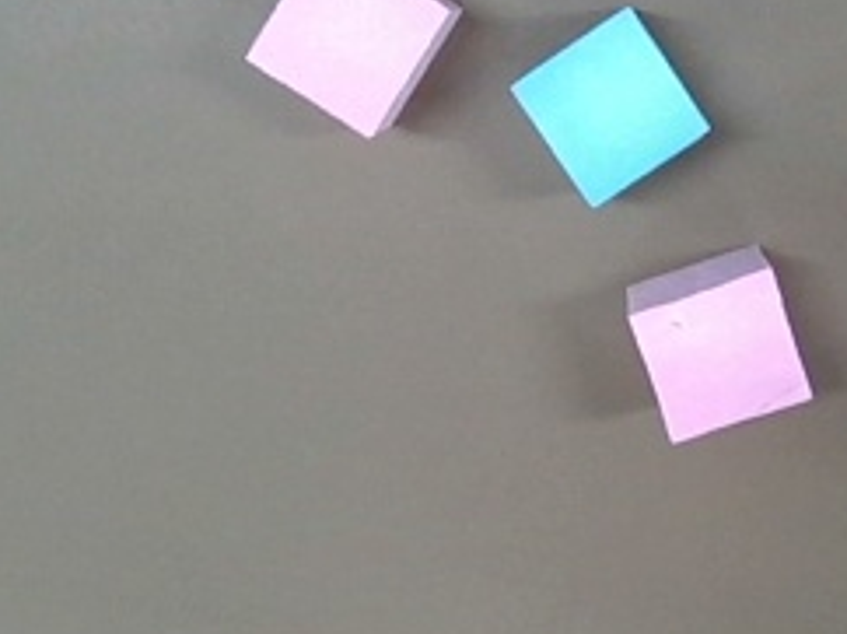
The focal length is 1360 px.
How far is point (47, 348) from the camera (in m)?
0.63
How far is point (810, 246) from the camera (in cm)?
62.4
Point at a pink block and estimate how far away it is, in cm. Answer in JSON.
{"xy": [708, 320], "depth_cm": 56.9}
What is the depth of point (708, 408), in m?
0.58
